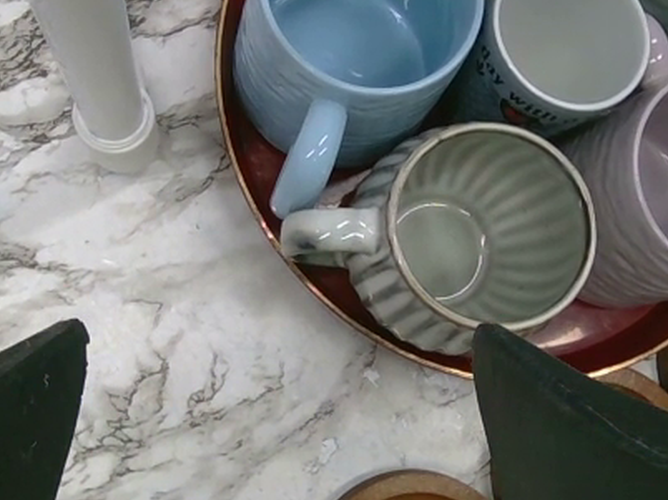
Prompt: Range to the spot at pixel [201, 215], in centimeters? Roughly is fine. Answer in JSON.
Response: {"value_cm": 32}

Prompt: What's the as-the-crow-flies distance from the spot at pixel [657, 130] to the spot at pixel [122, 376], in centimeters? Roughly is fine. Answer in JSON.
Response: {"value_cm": 28}

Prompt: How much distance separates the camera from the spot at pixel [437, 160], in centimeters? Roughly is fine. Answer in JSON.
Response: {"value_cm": 29}

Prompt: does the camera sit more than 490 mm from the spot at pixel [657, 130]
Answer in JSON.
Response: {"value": false}

